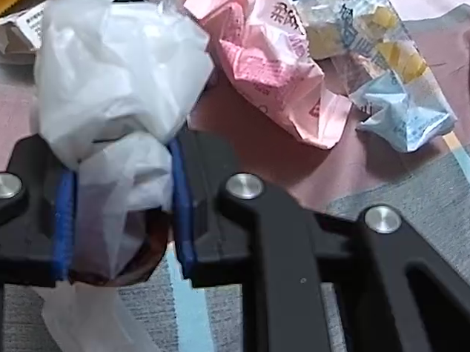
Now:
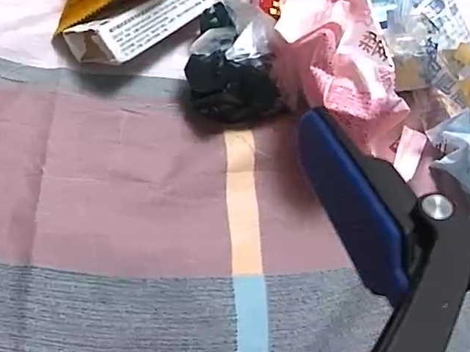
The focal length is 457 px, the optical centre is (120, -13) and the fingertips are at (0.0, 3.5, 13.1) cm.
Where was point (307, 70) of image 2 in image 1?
[218, 44]
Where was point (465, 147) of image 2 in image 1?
[388, 107]
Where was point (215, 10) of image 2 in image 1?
out of view
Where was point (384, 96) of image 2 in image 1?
[294, 63]
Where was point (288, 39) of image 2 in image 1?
[198, 16]
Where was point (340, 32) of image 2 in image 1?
[248, 5]
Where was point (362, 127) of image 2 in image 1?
[276, 94]
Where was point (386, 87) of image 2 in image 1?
[299, 54]
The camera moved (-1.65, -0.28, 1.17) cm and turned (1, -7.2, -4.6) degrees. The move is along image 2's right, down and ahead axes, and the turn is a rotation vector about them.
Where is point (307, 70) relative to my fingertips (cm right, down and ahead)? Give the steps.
Same point in image 1: (218, 44)
Lens distortion: too large to triangulate
Estimated depth ≈ 20.4 cm
Right of the camera ≈ 9.0 cm
Down from the camera ≈ 4.0 cm
Offset = (right, down, depth) - fingertips = (9.0, 4.0, 20.4) - (0.0, 3.5, 13.1) = (9.0, 0.5, 7.3) cm
Between the fingers? no
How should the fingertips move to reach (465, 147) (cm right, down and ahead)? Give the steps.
Same point in image 1: (388, 107)
Lens distortion: too large to triangulate
Estimated depth ≈ 17.5 cm
Right of the camera ≈ 17.9 cm
Down from the camera ≈ 8.3 cm
Offset = (right, down, depth) - fingertips = (17.9, 8.3, 17.5) - (0.0, 3.5, 13.1) = (17.9, 4.8, 4.4) cm
Between the fingers? no
